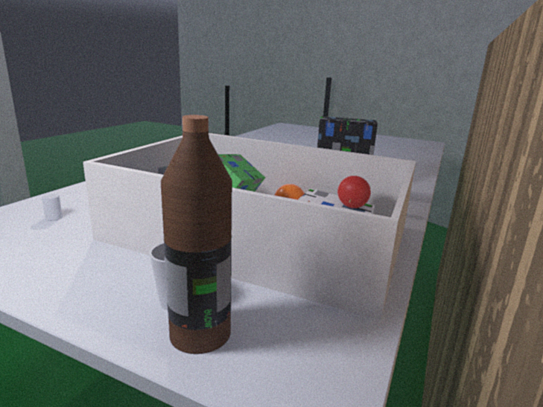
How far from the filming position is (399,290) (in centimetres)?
68.7

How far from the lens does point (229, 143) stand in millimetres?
1063

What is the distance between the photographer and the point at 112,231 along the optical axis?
0.788 m

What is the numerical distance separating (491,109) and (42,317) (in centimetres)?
111.5

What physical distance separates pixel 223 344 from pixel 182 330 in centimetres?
6.4

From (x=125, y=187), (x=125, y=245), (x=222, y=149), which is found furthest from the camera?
(x=222, y=149)

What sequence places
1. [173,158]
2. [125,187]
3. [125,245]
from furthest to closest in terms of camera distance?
[125,245] > [125,187] > [173,158]

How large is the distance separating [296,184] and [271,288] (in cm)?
40.7

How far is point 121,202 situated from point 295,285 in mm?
376

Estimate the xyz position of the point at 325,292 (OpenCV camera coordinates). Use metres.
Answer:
(0.088, 0.147, 0.632)

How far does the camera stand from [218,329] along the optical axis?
52.3 centimetres

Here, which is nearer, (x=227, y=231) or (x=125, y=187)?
(x=227, y=231)

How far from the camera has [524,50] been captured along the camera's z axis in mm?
653

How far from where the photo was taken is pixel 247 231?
2.149 feet

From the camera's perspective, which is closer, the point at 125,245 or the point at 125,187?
the point at 125,187

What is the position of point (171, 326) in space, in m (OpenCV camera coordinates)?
(-0.135, 0.166, 0.524)

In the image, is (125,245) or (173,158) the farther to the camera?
(125,245)

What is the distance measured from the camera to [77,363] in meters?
1.522

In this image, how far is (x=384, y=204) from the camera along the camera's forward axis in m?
0.943

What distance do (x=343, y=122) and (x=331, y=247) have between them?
0.589m

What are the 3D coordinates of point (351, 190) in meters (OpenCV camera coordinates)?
(0.174, -0.027, 0.825)

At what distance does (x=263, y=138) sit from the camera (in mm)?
1902

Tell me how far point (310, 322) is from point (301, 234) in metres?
0.137
